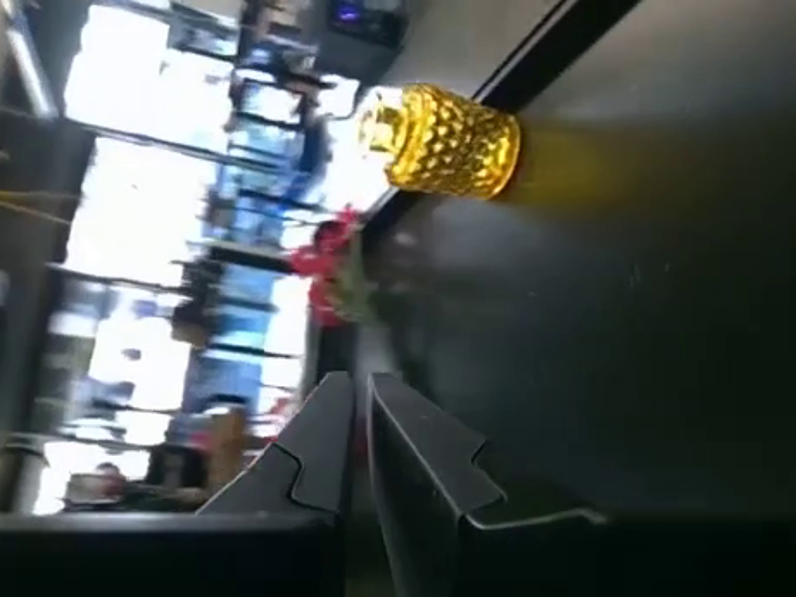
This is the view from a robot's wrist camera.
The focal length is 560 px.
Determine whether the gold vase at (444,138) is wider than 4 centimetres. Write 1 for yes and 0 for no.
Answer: 1
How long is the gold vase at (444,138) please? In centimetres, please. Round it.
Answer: Approximately 11 centimetres.
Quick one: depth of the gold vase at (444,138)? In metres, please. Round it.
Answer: About 0.36 metres from the camera.
